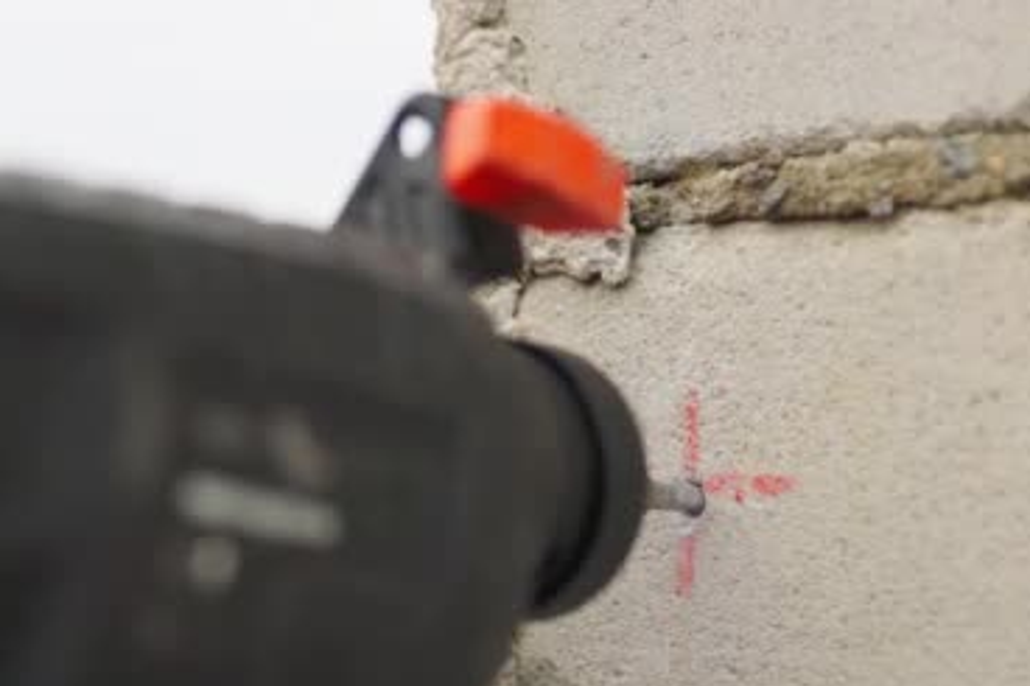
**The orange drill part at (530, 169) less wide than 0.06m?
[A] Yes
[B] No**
A

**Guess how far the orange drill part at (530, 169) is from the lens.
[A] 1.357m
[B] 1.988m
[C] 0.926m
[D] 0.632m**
D

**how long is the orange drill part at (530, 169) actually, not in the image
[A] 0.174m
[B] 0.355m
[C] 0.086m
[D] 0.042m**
D

